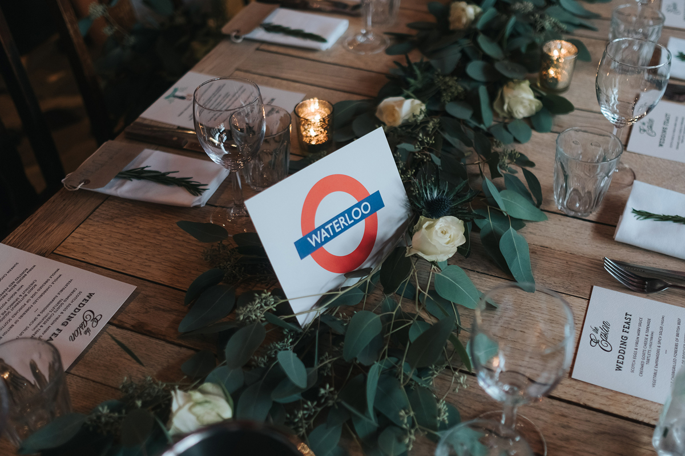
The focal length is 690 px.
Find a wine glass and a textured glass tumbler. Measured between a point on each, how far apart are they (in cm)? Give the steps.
Wine glass: at (631, 88), depth ≈ 77.4 cm
Textured glass tumbler: at (584, 169), depth ≈ 71.9 cm
Gap across the image ≈ 12.0 cm
Depth gap = 77.4 − 71.9 = 5.5 cm
Total distance = √(gap across the image² + depth gap²) = √(12.0² + 5.5²) = 13.2 cm
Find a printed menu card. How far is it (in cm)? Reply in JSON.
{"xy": [184, 94], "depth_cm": 93.6}
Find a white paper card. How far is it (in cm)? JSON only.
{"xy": [331, 219], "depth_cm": 63.2}
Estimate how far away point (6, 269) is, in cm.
70.3
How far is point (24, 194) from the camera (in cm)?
110.0
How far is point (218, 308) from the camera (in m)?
0.646
